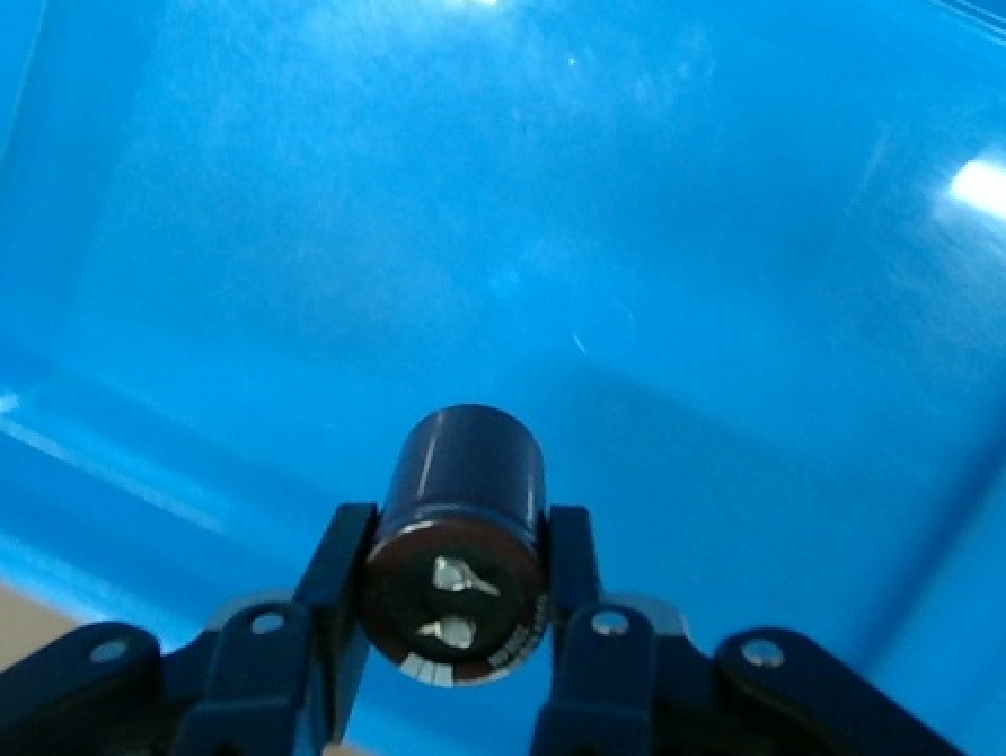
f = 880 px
Q: Would you mind estimating how wide the capacitor at x=456, y=538 is? (in mm) Return JSON.
A: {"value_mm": 27}
Q: Which one's nearer, the blue tray at x=734, y=159 or the capacitor at x=456, y=538? Return JSON.
A: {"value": "capacitor"}
Q: How long is the capacitor at x=456, y=538? (in mm) Return JSON.
A: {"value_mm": 49}
